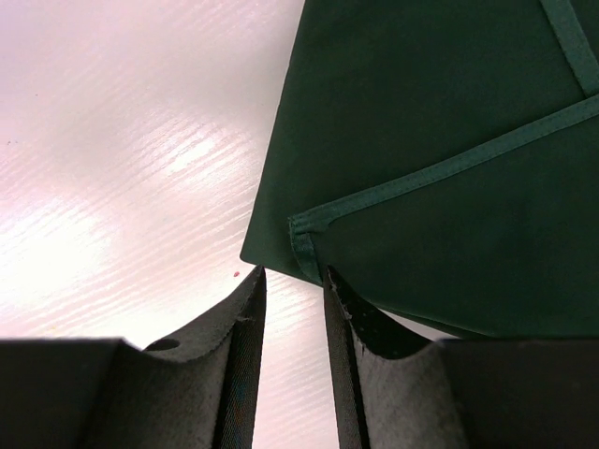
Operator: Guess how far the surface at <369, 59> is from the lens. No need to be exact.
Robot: 16 centimeters.
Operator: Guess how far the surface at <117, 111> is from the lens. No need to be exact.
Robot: 19 centimeters.
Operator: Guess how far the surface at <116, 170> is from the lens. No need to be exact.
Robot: 19 centimeters.
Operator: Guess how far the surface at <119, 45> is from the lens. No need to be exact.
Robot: 18 centimeters.
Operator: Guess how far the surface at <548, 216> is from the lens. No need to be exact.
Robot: 16 centimeters.
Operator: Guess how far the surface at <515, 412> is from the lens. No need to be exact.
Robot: 3 centimeters.
